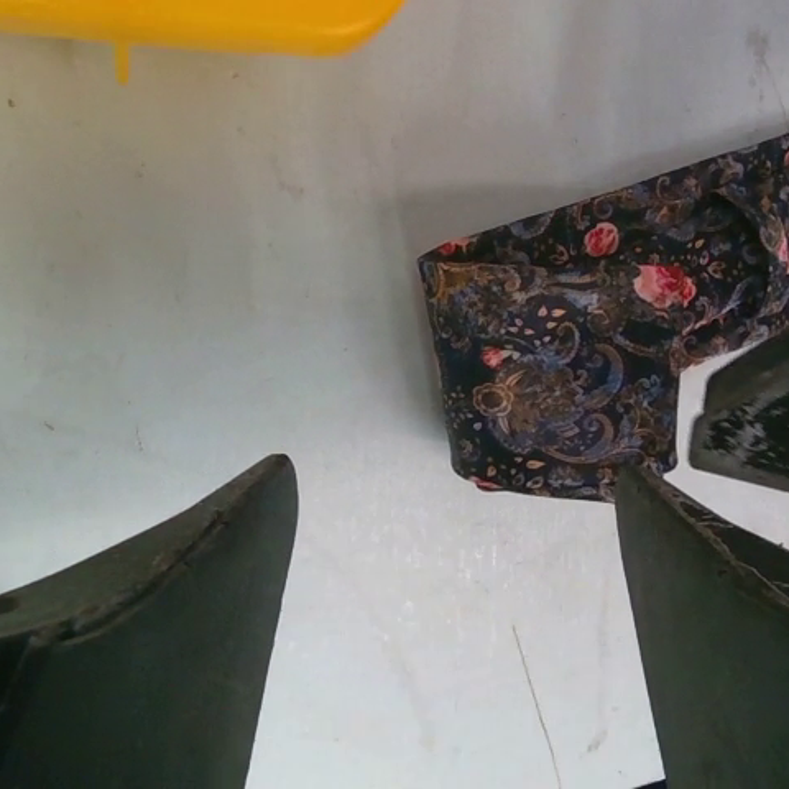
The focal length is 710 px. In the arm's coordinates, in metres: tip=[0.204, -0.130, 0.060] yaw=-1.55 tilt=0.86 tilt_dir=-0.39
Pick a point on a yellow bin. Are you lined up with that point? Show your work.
Yellow bin: at (255, 33)
Spot straight below the gripper: (371, 439)
Gap right in the image ≈ -0.038 m
Gap up in the image ≈ 0.081 m
Image right, in the arm's axes = (cos(yaw), sin(yaw)) = (cos(-1.55), sin(-1.55)) = (0.021, -1.000)
Image up, in the arm's axes = (-sin(yaw), cos(yaw)) = (1.000, 0.021)
Move = gap right × image right + gap up × image up = -0.038 × (0.021, -1.000) + 0.081 × (1.000, 0.021) = (0.080, 0.040) m
Goal = tip + move = (0.204, -0.130) + (0.080, 0.040) = (0.284, -0.090) m
Distance to move = √(0.080² + 0.040²) = 0.089 m
Lined up (within 0.02 m)? 0.089 ≥ 0.02, so no
